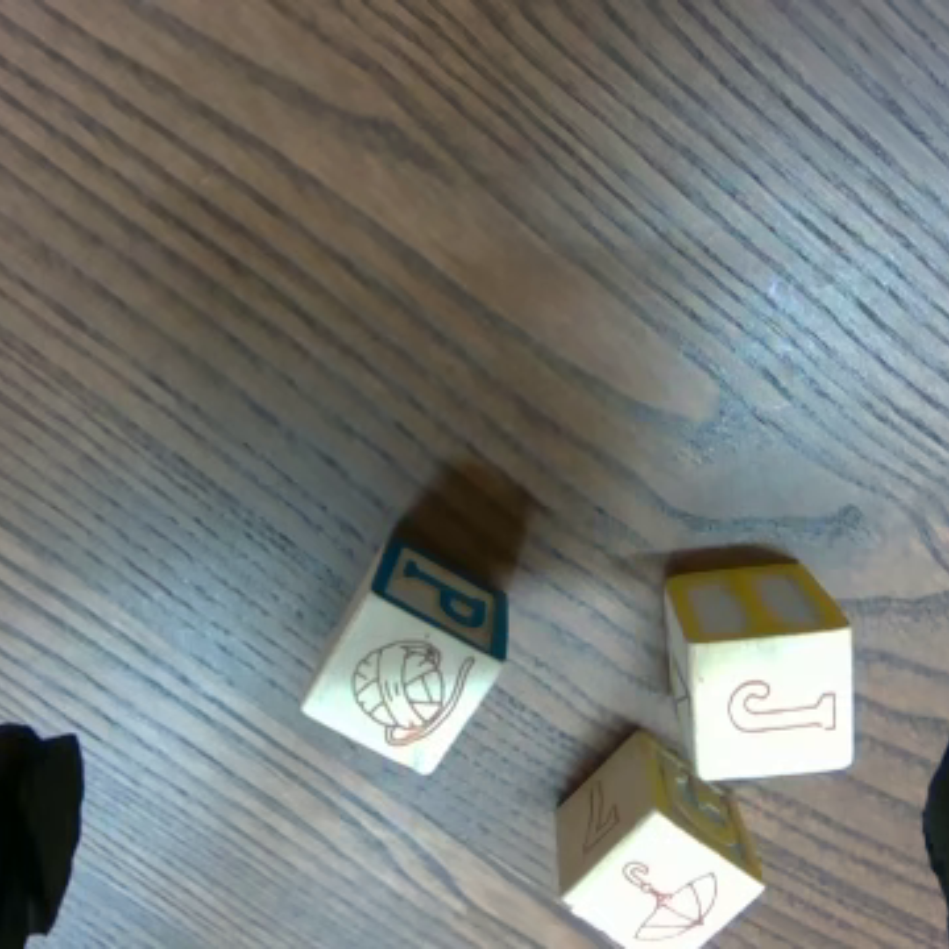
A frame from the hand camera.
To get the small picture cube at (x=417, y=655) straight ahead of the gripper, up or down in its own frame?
Down.
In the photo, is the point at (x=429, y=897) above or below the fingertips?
Below.
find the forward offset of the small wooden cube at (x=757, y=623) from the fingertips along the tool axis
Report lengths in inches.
2.4in.
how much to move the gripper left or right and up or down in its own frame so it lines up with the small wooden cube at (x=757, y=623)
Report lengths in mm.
Right by 55mm; down by 23mm.
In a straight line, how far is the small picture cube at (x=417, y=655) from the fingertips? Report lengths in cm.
6.6cm.
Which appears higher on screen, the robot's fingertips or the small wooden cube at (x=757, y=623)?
The small wooden cube at (x=757, y=623).
